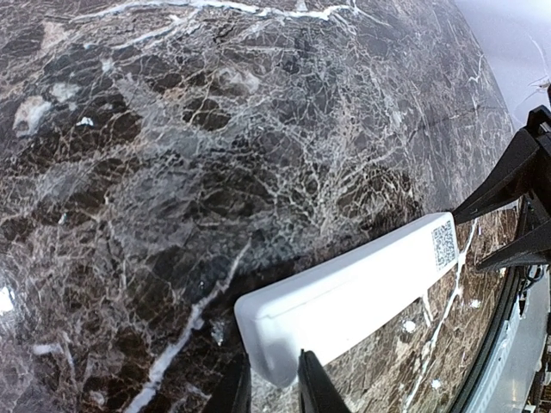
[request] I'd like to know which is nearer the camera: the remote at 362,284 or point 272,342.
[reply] point 272,342
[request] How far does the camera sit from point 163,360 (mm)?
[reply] 93
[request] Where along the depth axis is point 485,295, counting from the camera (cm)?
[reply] 23.8
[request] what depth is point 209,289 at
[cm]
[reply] 10.6
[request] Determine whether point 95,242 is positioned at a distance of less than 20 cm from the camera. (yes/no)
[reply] yes
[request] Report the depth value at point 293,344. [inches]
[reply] 3.8
